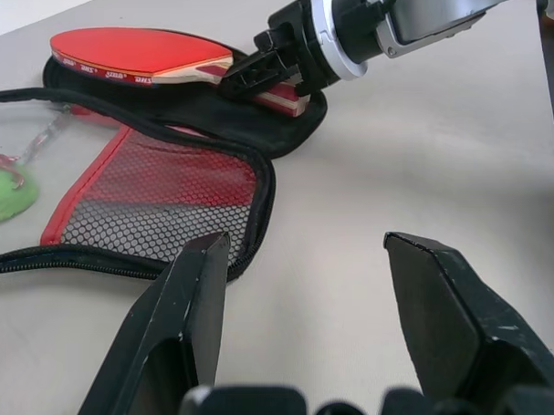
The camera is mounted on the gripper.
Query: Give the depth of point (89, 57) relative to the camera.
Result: 0.305 meters.
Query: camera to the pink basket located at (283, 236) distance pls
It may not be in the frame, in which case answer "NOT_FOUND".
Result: NOT_FOUND
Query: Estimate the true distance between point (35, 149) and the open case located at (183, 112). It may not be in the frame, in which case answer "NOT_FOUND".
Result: 0.115 meters.
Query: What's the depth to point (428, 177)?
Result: 0.258 meters.
